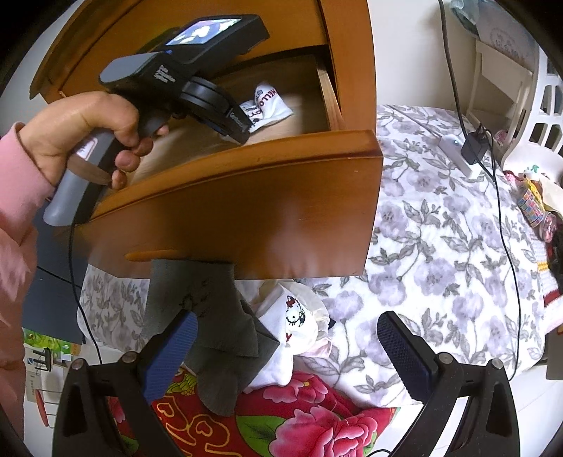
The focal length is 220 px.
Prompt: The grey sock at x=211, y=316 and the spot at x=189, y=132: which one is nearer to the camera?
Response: I'd say the grey sock at x=211, y=316.

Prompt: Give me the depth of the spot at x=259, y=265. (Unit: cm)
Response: About 18.4 centimetres.

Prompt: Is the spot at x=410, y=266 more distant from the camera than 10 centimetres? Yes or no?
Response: Yes.

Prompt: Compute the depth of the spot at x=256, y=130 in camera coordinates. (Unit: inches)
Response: Roughly 10.3 inches.

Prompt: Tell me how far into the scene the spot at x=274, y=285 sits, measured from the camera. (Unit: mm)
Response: Looks like 265 millimetres.

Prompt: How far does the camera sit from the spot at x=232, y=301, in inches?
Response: Roughly 7.4 inches.

